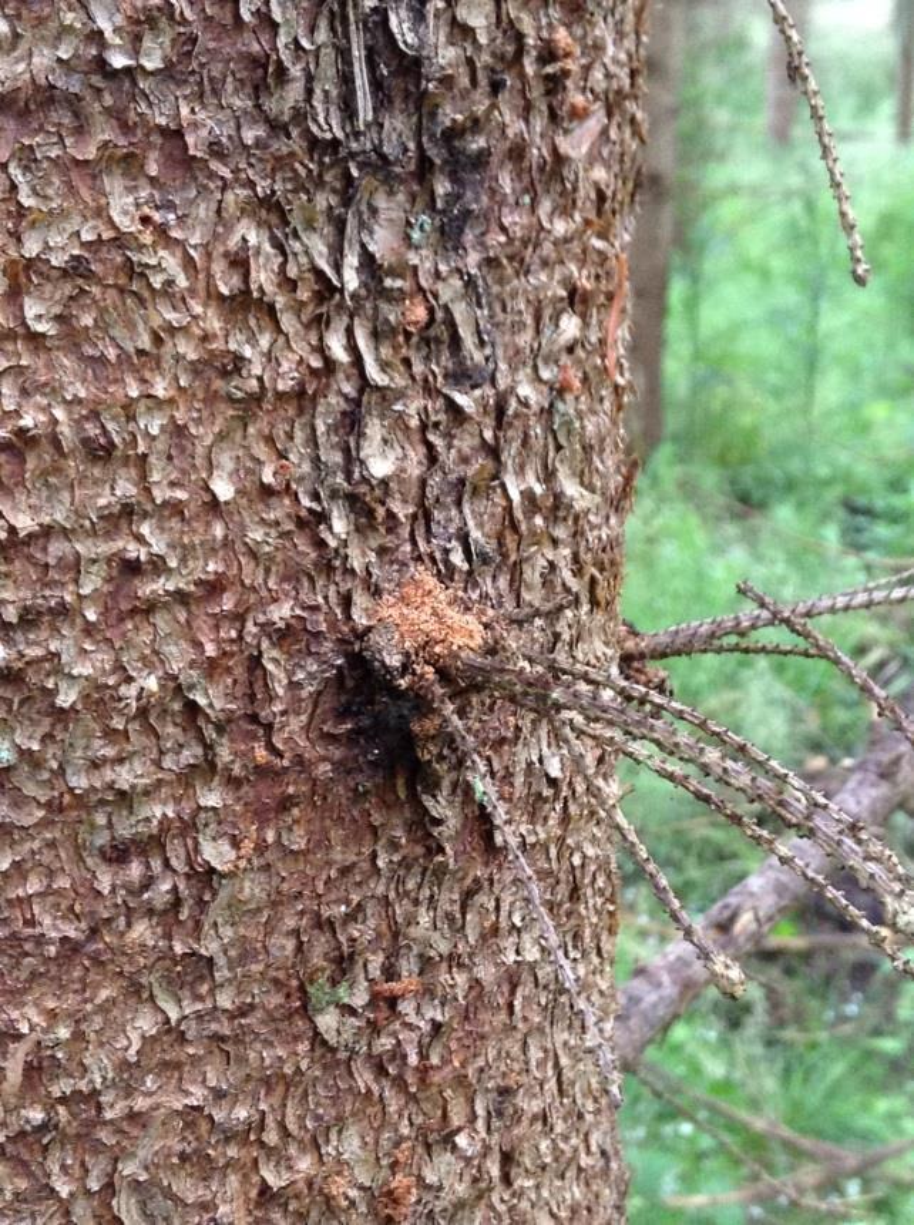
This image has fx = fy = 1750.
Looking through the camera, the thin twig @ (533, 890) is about 49.3 cm away.
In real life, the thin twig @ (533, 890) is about 13.0 cm long.
